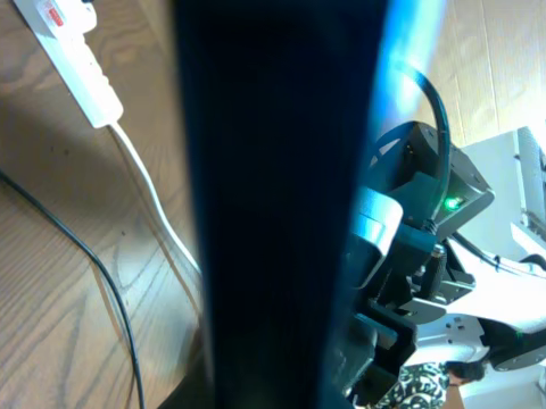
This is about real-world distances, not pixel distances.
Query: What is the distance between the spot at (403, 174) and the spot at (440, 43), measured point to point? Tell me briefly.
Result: Roughly 74.2 cm.
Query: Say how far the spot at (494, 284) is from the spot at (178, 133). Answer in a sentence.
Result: They're about 61.2 cm apart.
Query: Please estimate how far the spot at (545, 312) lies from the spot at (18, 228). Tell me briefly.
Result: Somewhere around 49.5 cm.
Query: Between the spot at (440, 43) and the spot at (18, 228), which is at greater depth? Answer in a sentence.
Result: The spot at (440, 43) is farther.
